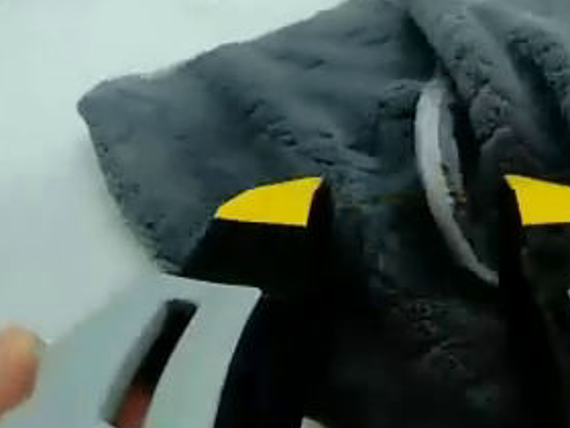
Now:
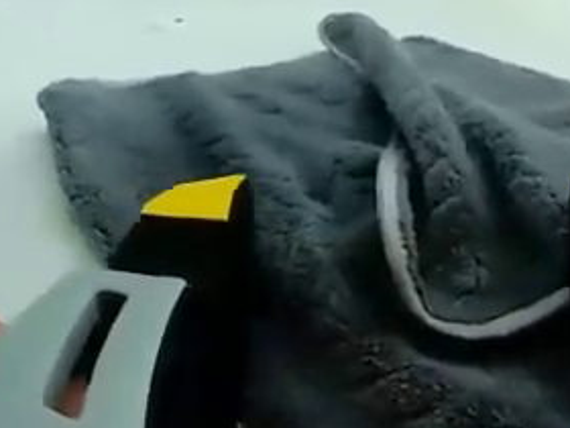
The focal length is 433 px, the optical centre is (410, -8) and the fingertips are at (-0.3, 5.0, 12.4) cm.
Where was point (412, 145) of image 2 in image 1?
[453, 76]
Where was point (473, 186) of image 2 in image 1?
[523, 111]
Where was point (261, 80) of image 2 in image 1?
[302, 35]
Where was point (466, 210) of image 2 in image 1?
[517, 139]
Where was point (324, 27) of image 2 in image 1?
out of view
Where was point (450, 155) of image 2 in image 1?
[494, 81]
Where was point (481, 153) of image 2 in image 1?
[530, 72]
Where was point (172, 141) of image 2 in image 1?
[214, 118]
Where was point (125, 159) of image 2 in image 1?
[168, 147]
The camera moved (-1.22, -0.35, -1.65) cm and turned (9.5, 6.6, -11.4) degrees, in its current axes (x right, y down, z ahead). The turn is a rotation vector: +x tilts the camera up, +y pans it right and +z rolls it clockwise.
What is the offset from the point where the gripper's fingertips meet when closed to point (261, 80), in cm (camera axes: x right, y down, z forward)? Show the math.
Same point in image 1: (302, 35)
Lens distortion: too large to triangulate
Depth ≈ 26.7 cm
Right of the camera ≈ -9.7 cm
Down from the camera ≈ 5.7 cm
Offset = (right, down, depth) - fingertips = (-9.7, 5.7, 26.7) - (-0.3, 5.0, 12.4) = (-9.4, 0.7, 14.3) cm
Between the fingers? no
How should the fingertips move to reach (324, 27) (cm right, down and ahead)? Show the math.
Same point in image 1: out of view, so can't triangulate
Depth ≈ 32.2 cm
Right of the camera = (x - centre x) * depth / focal length = (324 - 410) * 32.2 / 433 = -6.4 cm
Down from the camera = (y - centre y) * depth / focal length = (27 - (-8)) * 32.2 / 433 = 2.6 cm
Offset = (right, down, depth) - fingertips = (-6.4, 2.6, 32.2) - (-0.3, 5.0, 12.4) = (-6.1, -2.4, 19.8) cm
Between the fingers? no
